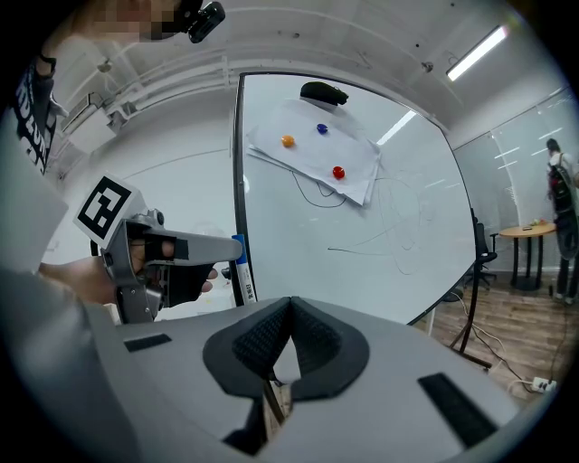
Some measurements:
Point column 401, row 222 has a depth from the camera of 31.0 centimetres.
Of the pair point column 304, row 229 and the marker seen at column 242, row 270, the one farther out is point column 304, row 229.
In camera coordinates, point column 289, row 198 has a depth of 27.0 centimetres.
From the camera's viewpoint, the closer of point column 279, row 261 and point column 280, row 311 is point column 280, row 311.
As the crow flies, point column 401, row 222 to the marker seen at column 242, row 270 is 39.4 centimetres.
